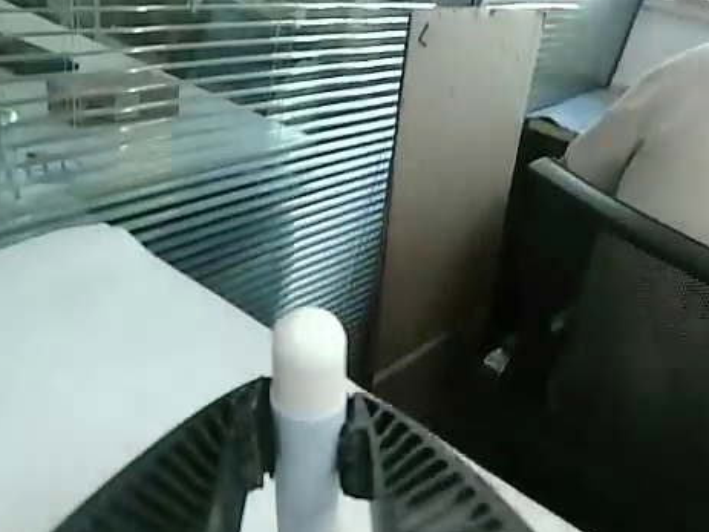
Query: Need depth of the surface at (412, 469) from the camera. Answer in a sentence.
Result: The distance from the camera to the surface at (412, 469) is 107 mm.
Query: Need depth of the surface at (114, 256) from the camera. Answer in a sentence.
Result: The distance from the camera to the surface at (114, 256) is 725 mm.
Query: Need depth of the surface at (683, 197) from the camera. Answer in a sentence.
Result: The distance from the camera to the surface at (683, 197) is 740 mm.
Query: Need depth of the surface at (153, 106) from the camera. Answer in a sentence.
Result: The distance from the camera to the surface at (153, 106) is 801 mm.
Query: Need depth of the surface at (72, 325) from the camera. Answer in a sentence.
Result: The distance from the camera to the surface at (72, 325) is 616 mm.
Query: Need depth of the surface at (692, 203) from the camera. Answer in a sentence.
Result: The distance from the camera to the surface at (692, 203) is 734 mm.
